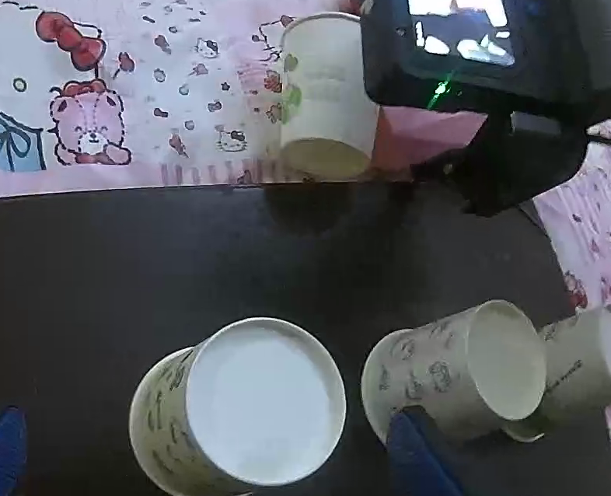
**Question:** Quick one: depth of the spot at pixel column 506, row 234? In cm, please. Just the number.
**Answer:** 34.2

**Question:** What's the camera's distance to the spot at pixel column 210, row 12? In cm, please. Just the number.
**Answer:** 32.7

**Question:** Is the distance from the camera to the spot at pixel column 510, row 36 greater than the distance to the spot at pixel column 518, row 186? (yes/no)
**Answer:** no

